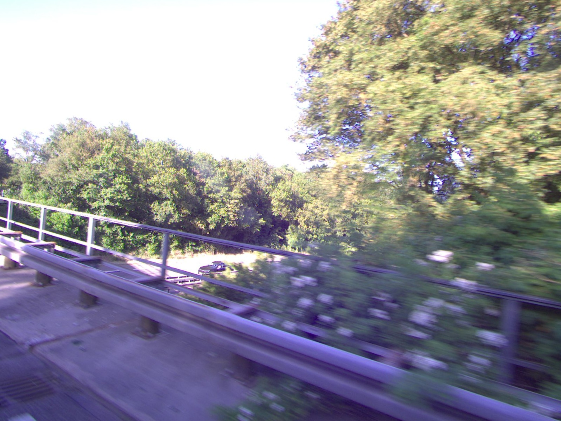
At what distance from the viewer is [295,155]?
52.3 ft

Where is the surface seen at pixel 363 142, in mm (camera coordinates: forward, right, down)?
(2849, 687, -540)

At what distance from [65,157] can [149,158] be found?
9.63 metres

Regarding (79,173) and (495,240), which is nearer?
(495,240)

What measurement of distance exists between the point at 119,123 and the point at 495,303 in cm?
7177

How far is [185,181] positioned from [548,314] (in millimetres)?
51263

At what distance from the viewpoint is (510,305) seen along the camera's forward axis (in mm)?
2864

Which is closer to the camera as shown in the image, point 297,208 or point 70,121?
point 70,121

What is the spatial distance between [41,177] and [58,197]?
22.5 feet

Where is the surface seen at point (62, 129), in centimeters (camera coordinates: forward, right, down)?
(4597, -2834, -1010)

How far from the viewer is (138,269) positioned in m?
39.0

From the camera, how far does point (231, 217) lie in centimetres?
5348

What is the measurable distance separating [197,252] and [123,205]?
1377 cm

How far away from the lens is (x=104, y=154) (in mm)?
44656

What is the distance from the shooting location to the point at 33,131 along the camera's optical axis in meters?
43.5

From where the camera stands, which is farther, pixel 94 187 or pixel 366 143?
pixel 94 187

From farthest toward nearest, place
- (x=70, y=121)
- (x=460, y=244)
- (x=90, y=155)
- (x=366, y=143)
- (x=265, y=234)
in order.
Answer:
1. (x=265, y=234)
2. (x=70, y=121)
3. (x=90, y=155)
4. (x=460, y=244)
5. (x=366, y=143)

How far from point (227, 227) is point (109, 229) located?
1875 cm

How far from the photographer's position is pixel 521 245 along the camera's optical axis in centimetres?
446

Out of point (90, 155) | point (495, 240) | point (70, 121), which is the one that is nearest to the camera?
point (495, 240)

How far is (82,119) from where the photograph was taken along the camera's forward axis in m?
55.4

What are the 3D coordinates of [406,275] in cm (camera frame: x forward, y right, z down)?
(268, 99, 49)

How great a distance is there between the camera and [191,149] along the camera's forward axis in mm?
67431
